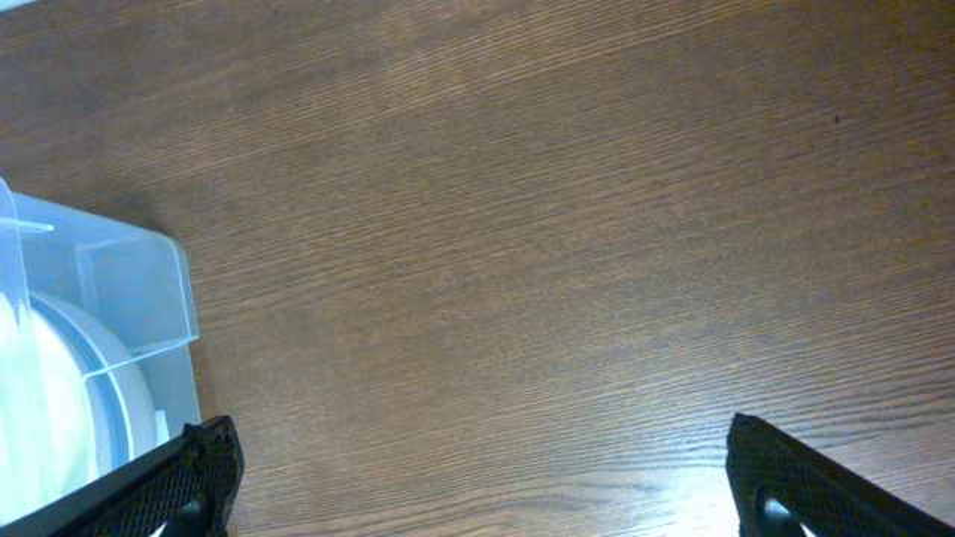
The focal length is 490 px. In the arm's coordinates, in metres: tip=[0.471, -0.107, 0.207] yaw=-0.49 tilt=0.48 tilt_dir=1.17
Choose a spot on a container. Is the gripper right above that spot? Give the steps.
Container: at (57, 313)
Going straight down, the gripper lands at: (491, 338)
Offset right in the image ~ -0.249 m
Offset up in the image ~ 0.016 m
Image right, in the arm's axes = (cos(yaw), sin(yaw)) = (cos(-0.49), sin(-0.49)) = (0.882, -0.471)
Image up, in the arm's axes = (-sin(yaw), cos(yaw)) = (0.471, 0.882)
Move = offset right * image right + offset up * image up = -0.249 * (0.882, -0.471) + 0.016 * (0.471, 0.882) = (-0.212, 0.131) m
Target = tip + move = (0.471, -0.107) + (-0.212, 0.131) = (0.259, 0.024) m
Distance to move = sqrt((-0.212)**2 + 0.131**2) = 0.249 m
Lined up (within 0.02 m)? 0.249 >= 0.02, so no
